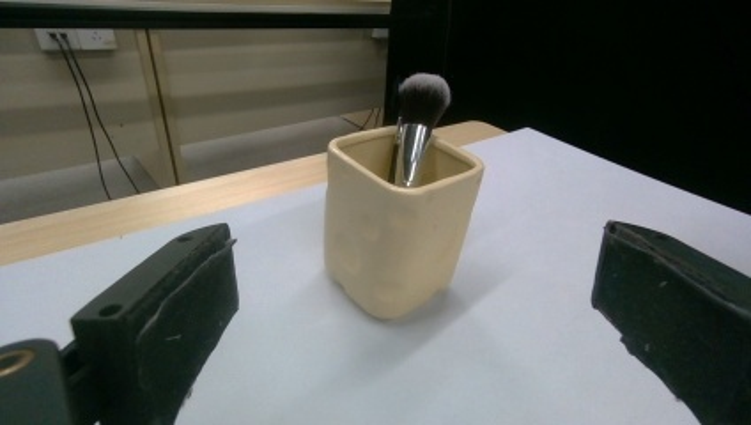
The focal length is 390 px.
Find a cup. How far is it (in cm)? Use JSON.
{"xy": [395, 227], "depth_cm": 21.8}
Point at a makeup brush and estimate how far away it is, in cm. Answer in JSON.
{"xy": [424, 89], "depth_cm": 25.9}
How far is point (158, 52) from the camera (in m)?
1.17
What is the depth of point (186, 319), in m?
0.07
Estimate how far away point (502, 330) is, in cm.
27.4
